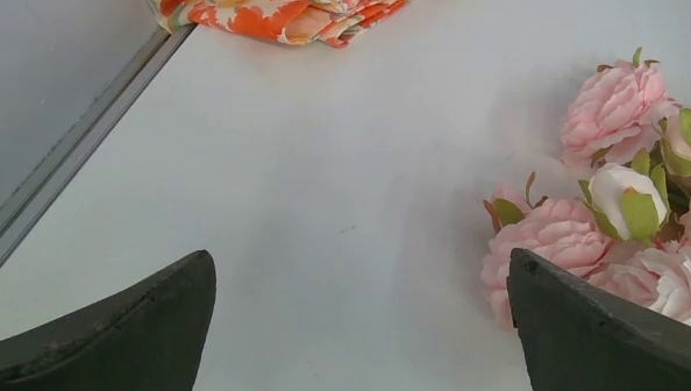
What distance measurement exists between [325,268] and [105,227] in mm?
122

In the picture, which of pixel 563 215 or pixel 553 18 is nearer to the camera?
pixel 563 215

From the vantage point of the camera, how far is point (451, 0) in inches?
16.35

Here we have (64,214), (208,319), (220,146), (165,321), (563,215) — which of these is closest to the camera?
(165,321)

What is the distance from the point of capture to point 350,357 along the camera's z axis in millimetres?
236

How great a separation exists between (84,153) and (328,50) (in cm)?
18.1

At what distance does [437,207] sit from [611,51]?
0.219 m

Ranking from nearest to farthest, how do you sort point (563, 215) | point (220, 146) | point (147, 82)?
point (563, 215), point (220, 146), point (147, 82)

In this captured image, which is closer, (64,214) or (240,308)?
(240,308)

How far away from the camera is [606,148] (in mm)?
274

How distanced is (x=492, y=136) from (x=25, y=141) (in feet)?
1.010

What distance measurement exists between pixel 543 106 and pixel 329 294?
20.5cm

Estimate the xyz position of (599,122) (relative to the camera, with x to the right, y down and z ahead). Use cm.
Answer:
(14.5, -4.1, 27.8)

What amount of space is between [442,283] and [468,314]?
0.81 inches

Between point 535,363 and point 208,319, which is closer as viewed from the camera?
point 535,363

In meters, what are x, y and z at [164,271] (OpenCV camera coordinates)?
(-0.045, 0.019, 0.126)

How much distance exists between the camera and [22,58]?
1.037 ft

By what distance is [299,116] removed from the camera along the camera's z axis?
0.328 meters

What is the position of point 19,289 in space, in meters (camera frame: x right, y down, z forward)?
(-0.163, 0.047, 0.253)

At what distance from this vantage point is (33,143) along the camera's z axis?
34.2 centimetres

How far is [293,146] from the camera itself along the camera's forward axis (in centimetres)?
31.3

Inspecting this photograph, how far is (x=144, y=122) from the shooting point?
1.052ft

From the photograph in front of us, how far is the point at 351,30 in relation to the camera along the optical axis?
14.54 inches
